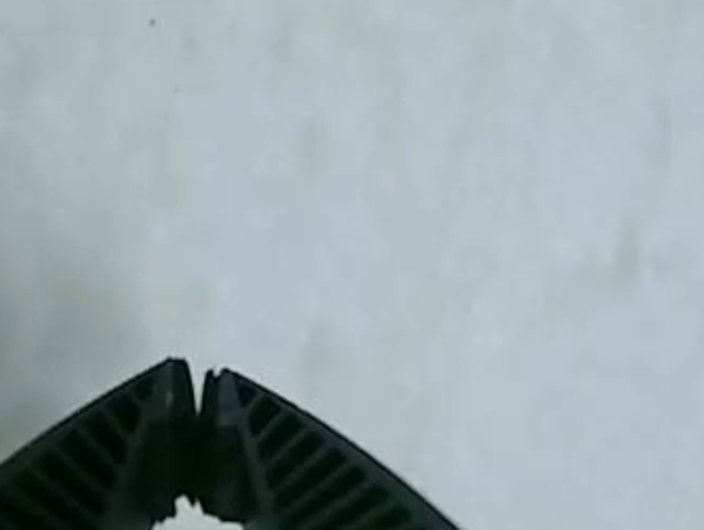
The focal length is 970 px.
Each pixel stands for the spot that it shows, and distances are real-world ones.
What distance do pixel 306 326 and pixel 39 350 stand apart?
4.6 centimetres

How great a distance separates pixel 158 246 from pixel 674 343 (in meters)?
0.115

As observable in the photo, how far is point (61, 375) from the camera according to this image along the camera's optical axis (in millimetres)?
151

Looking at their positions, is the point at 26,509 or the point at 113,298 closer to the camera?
the point at 26,509

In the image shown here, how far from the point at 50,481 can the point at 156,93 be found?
0.244 feet

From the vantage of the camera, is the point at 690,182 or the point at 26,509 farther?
the point at 690,182

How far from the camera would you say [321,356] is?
0.172 meters

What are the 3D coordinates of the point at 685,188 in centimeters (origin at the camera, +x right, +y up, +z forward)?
(7.0, 1.6, 21.1)

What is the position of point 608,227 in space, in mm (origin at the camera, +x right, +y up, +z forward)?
(52, 8, 201)

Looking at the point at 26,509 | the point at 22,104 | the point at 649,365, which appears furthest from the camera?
the point at 649,365

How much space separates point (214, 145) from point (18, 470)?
0.073 meters

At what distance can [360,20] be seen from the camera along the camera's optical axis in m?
0.175

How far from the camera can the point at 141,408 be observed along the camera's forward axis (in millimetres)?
122

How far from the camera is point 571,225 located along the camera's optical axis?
0.645ft

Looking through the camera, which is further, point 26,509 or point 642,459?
point 642,459

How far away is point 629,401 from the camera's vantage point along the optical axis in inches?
8.14

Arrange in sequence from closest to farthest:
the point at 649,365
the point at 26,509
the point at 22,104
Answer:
1. the point at 26,509
2. the point at 22,104
3. the point at 649,365

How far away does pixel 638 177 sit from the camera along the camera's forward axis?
0.204 m

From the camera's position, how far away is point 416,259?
18.0 cm

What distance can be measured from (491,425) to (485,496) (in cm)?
1.4

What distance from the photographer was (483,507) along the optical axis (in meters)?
0.190

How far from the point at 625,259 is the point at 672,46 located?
45 mm

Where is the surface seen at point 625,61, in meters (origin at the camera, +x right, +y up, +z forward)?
(0.055, 0.041, 0.202)
